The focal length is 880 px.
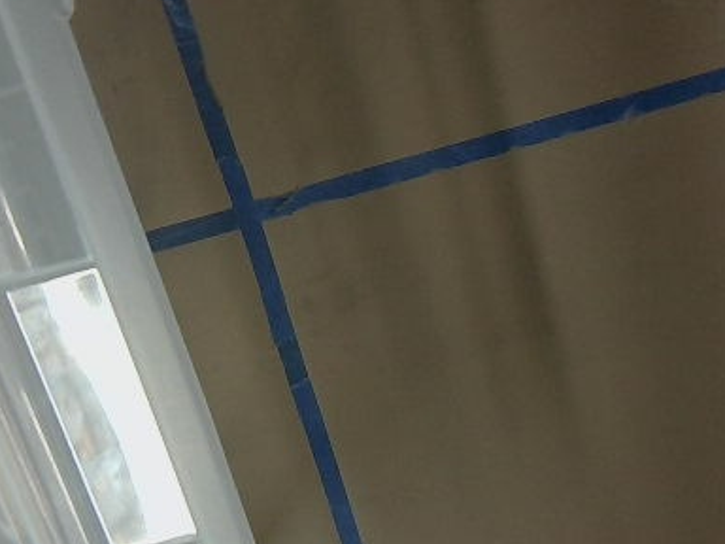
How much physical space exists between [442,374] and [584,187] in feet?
0.357

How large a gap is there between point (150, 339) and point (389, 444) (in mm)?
211

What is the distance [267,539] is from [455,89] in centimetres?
23.7

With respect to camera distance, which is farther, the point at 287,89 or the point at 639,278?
the point at 639,278

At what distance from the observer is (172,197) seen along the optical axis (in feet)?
1.289

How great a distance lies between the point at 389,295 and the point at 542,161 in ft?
0.301

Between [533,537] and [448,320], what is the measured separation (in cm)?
12.5

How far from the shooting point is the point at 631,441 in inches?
16.85

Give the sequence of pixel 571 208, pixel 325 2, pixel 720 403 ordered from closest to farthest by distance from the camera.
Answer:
pixel 325 2 → pixel 571 208 → pixel 720 403

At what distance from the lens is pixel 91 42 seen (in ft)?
1.233

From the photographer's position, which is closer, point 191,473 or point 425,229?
point 191,473

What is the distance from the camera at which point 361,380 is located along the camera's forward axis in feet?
1.367

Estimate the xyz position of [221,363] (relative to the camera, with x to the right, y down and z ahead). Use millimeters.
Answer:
(-66, 43, 413)

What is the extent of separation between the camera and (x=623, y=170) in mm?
394

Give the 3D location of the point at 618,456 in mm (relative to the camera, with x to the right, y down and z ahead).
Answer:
(127, 91, 430)

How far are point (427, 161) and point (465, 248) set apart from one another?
1.72 inches

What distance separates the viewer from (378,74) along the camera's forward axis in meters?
0.382

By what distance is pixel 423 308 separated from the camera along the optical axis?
408 millimetres

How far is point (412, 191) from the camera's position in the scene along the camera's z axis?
1.295 ft

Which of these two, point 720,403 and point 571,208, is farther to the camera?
point 720,403

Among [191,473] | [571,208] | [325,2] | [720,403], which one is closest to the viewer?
[191,473]

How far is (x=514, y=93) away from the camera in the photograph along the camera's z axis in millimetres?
385

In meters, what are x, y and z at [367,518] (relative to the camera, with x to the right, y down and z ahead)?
(0.002, 0.123, 0.436)
